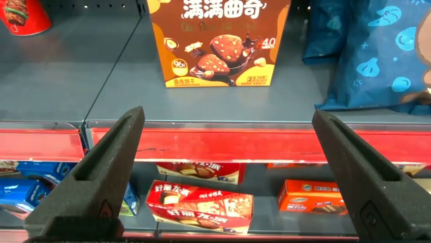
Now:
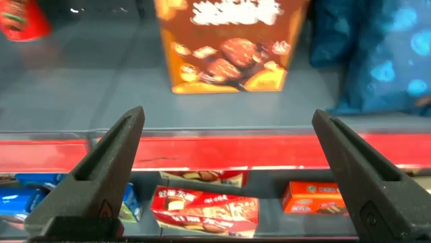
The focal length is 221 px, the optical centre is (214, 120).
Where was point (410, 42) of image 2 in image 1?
[395, 39]
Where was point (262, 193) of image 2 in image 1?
[259, 190]
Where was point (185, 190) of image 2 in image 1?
[181, 185]
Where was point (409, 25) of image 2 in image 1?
[395, 22]
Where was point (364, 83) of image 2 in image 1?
[350, 79]
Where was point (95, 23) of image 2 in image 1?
[96, 19]
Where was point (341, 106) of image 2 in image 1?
[328, 102]
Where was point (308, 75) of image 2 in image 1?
[300, 72]
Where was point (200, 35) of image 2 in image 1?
[190, 31]
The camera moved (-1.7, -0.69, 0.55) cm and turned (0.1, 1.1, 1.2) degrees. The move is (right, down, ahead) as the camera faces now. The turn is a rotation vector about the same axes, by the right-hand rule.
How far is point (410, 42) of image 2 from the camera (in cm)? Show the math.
In image 1: (395, 39)
Lens distortion: small
With the camera's turn undone = (395, 39) rotated by (-0.1, -1.1, -1.2) degrees = (386, 37)
Shift in x = 386 - 410 = -24 px
Pixels from centre = 386 - 214 = 172 px
Depth = (focal length * move right - pixels from centre * move ahead) / shift = (221 * (-1.7) - 172 * 0.55) / (-24) = (-375.7 - 94.6) / (-24) = -470.3 / (-24) = 19.6 cm
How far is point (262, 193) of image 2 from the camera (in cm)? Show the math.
In image 1: (259, 190)
Lens distortion: small
With the camera's turn undone = (259, 190) rotated by (-0.1, -1.1, -1.2) degrees = (256, 189)
Shift in x = 256 - 262 = -6 px, too small to triangulate
Estimated depth ~ 60.6 cm
